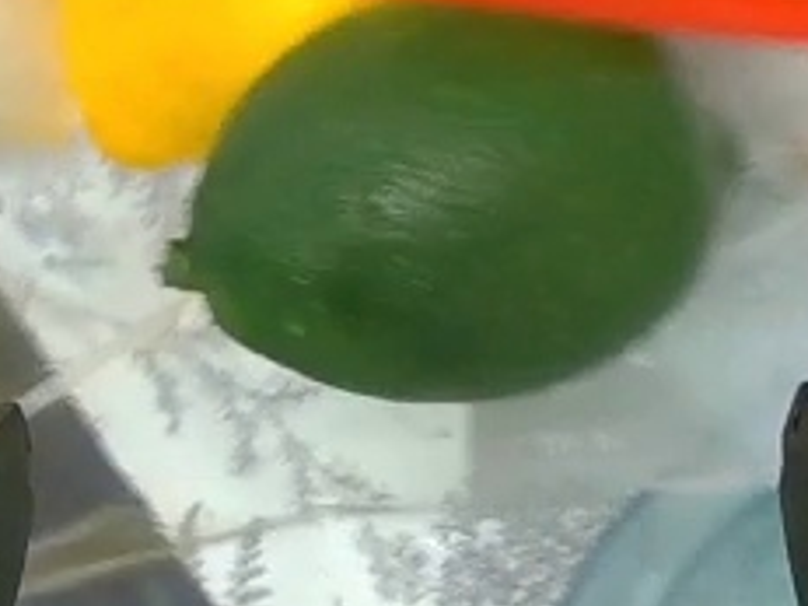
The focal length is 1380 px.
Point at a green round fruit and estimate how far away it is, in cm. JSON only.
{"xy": [459, 204], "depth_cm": 19.7}
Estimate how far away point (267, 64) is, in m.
0.225
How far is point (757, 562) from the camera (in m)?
0.293
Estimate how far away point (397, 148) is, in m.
0.198
